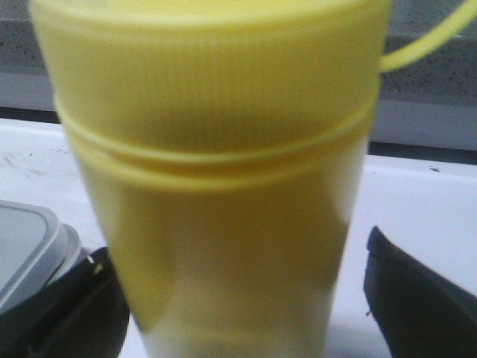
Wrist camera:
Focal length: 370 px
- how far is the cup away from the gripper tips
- 6.1 cm
